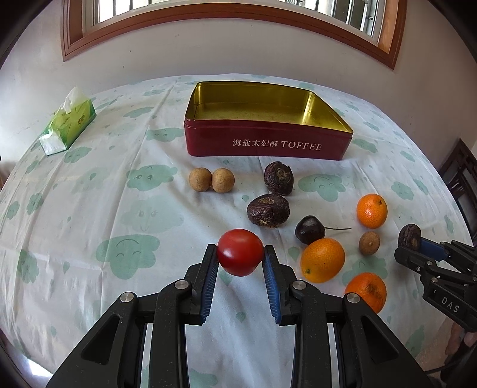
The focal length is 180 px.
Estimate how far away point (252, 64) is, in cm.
55.2
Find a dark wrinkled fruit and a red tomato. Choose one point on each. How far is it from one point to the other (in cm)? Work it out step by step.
Dark wrinkled fruit: at (269, 209), depth ≈ 15.3 cm
Red tomato: at (239, 248), depth ≈ 10.8 cm
Gap in the image plane ≈ 3.3 cm
Depth gap = 15.3 - 10.8 = 4.5 cm
Straight-line distance = √(gap in the image plane² + depth gap²) = √(3.3² + 4.5²) = 5.6 cm
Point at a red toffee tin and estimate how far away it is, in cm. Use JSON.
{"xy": [257, 126], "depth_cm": 19.8}
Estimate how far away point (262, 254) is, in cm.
11.4
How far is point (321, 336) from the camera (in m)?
0.045
